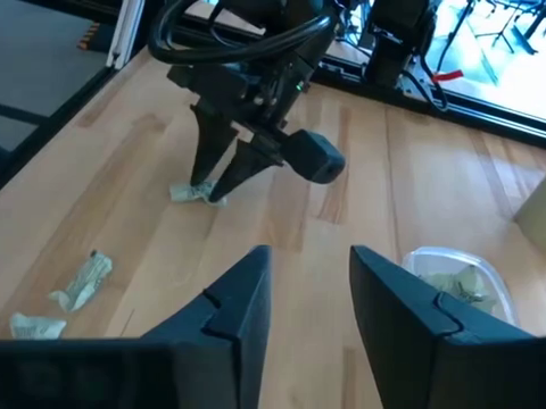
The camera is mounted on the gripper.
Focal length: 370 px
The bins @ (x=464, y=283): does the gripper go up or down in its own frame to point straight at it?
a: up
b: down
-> b
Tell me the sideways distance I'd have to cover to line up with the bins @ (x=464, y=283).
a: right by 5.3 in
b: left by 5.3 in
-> a
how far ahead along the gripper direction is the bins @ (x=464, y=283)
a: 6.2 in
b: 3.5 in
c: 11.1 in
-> a
